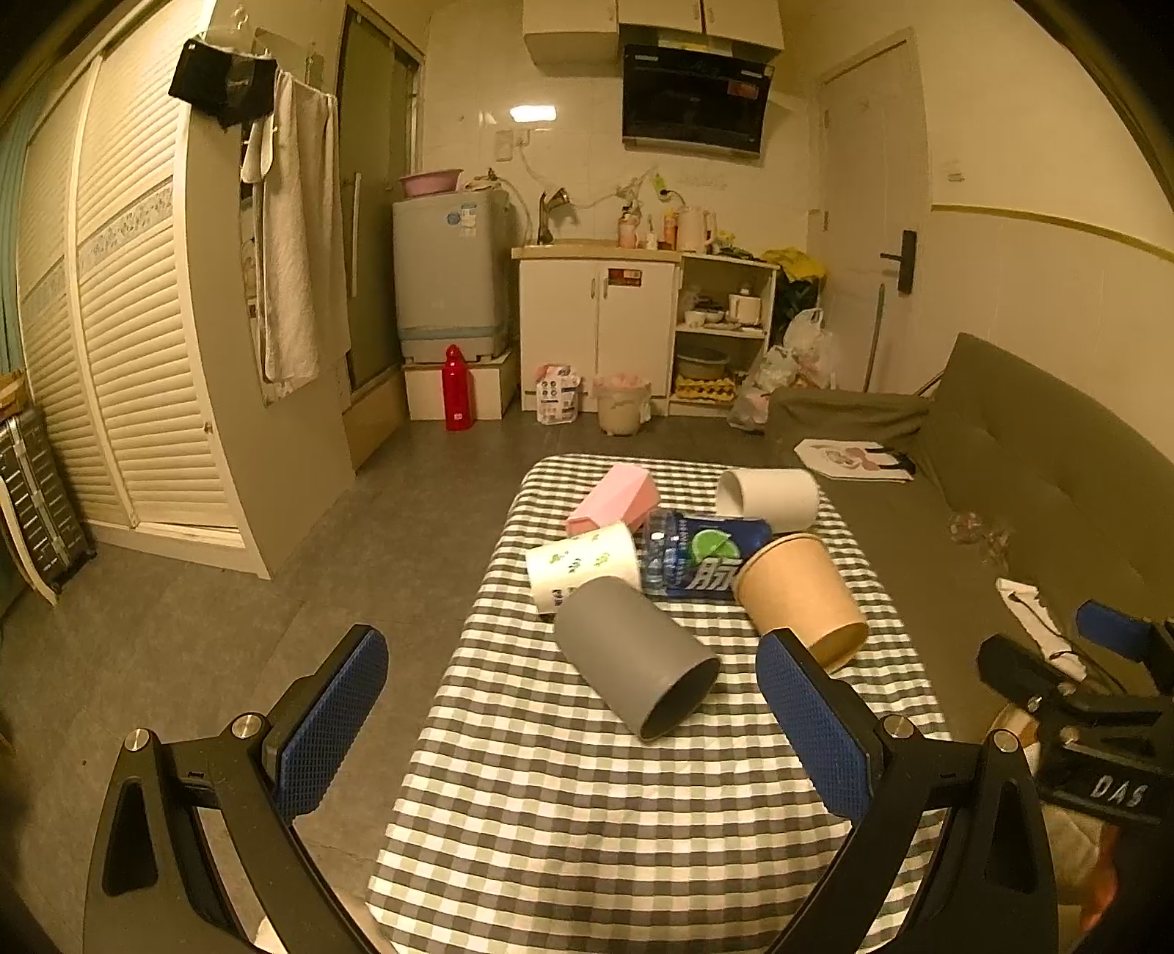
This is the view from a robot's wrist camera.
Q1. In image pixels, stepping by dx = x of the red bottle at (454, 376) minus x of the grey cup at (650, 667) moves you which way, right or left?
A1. Left.

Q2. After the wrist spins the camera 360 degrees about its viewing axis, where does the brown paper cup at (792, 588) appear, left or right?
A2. Right.

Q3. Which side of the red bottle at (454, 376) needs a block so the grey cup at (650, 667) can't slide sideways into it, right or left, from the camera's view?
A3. Right.

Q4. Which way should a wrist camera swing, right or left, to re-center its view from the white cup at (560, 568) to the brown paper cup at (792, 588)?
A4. Right.

